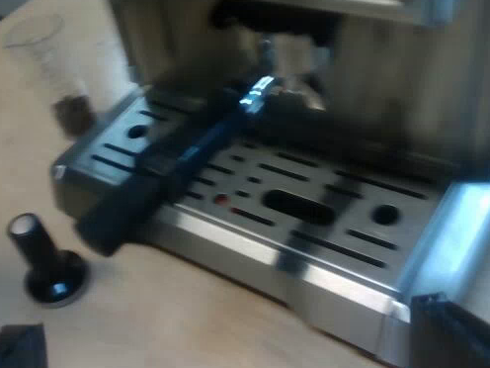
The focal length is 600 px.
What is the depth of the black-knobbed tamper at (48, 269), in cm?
45.8
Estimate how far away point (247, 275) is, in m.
0.413
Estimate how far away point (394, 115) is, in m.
0.417
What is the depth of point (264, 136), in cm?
47.7
